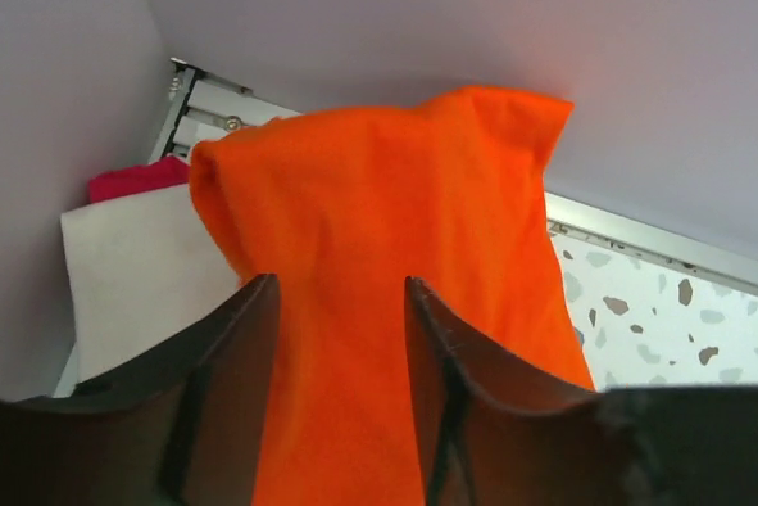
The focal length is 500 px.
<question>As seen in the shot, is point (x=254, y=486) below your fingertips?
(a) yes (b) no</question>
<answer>a</answer>
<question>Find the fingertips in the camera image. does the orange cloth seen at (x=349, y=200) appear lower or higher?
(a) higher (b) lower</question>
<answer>a</answer>
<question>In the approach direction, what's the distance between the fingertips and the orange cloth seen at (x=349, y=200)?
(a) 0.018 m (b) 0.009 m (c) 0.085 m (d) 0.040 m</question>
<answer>c</answer>
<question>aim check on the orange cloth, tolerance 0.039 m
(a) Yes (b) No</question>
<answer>b</answer>
